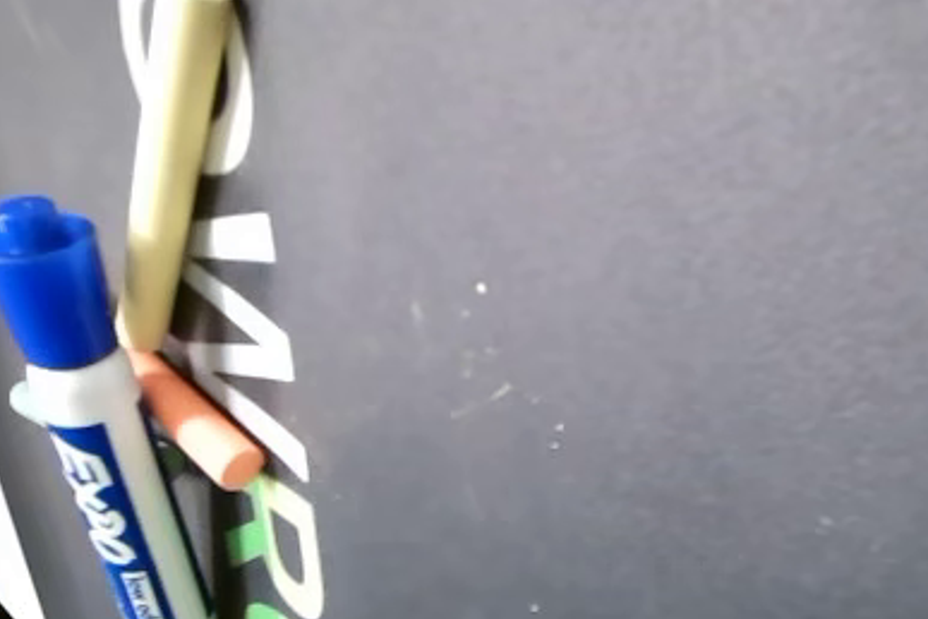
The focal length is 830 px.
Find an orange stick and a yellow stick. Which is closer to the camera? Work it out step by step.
Orange stick: at (202, 430), depth ≈ 16.0 cm
Yellow stick: at (173, 152), depth ≈ 13.2 cm
Compare the depths: 13.2 < 16.0
Answer: yellow stick
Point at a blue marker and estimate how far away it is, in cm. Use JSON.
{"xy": [101, 452], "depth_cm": 15.6}
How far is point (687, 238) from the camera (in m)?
0.08
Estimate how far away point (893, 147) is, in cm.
6.9
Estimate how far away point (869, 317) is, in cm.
7.5
